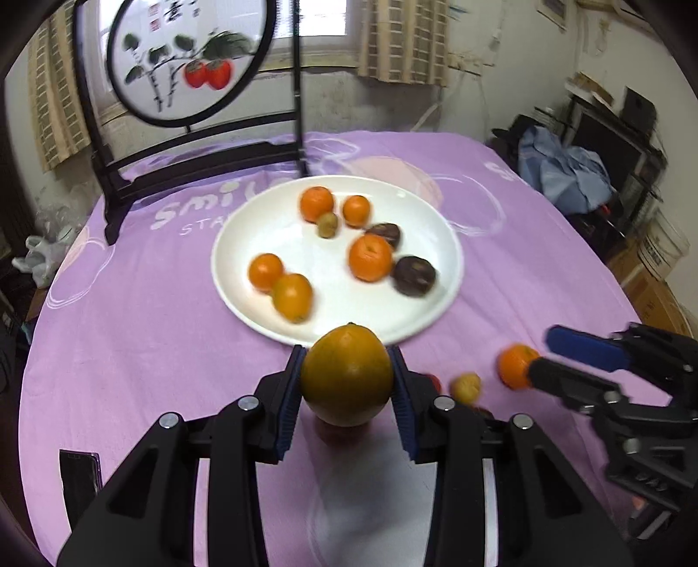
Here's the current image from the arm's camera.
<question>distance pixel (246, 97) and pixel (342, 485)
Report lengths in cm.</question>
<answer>Roughly 107.0 cm in a straight line.</answer>
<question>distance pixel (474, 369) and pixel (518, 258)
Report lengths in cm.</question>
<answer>Roughly 17.6 cm in a straight line.</answer>
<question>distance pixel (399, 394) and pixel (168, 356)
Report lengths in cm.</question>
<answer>Roughly 21.7 cm in a straight line.</answer>
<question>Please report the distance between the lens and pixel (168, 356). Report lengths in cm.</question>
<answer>Close to 20.4 cm.</answer>
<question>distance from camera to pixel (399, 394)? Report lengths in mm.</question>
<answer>Roughly 91 mm from the viewpoint.</answer>
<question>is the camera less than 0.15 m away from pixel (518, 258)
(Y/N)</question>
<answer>N.</answer>
